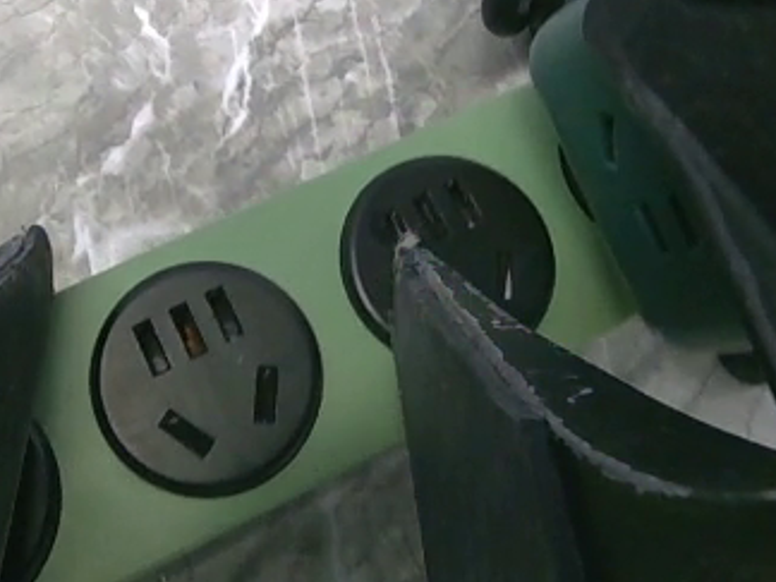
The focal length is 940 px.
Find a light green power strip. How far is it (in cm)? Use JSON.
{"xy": [125, 528], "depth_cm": 14.2}
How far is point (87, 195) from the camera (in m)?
0.194
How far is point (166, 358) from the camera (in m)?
0.149
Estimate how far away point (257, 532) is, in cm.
17.4
